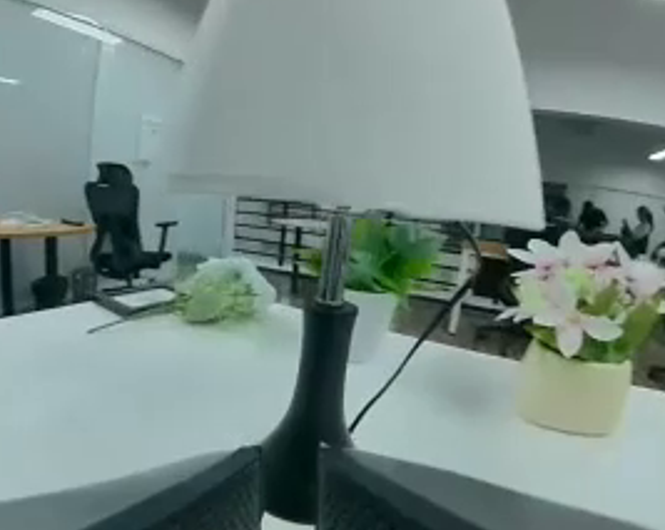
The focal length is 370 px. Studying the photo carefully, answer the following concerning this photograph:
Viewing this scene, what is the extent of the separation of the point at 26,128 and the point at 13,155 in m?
0.23

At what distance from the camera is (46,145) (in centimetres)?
235.6

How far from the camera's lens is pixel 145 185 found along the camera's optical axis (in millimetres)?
3415

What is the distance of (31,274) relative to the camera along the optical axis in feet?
7.64

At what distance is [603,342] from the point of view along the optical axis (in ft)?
1.10

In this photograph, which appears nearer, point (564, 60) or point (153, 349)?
point (153, 349)

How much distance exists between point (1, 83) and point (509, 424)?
3.27 metres

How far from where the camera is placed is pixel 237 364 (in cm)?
39.6

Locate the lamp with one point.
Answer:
(362, 53)

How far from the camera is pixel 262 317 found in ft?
1.82

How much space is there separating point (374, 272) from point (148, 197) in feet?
11.92

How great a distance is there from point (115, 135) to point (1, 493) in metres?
3.56

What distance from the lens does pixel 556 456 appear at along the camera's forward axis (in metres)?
0.28

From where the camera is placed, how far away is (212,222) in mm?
4594

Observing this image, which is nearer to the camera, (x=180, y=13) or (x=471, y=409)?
(x=471, y=409)

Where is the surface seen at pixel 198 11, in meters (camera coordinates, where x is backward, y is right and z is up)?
(-3.535, -1.432, 2.819)

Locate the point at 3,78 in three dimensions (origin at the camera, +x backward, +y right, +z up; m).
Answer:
(-1.930, -2.284, 1.346)

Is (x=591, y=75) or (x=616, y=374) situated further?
(x=591, y=75)
